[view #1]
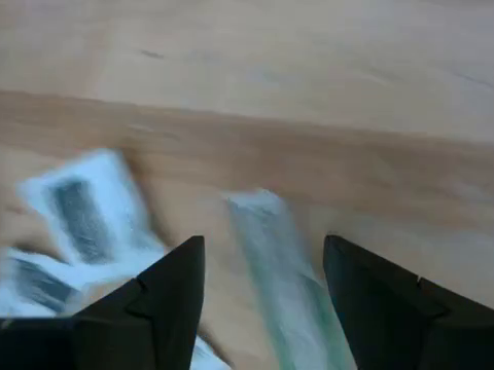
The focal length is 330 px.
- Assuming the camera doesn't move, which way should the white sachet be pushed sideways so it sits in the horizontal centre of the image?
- Right.
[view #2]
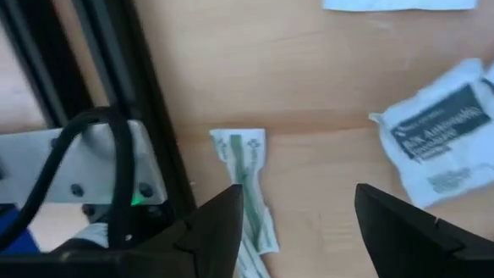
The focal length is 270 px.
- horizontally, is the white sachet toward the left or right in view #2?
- Right.
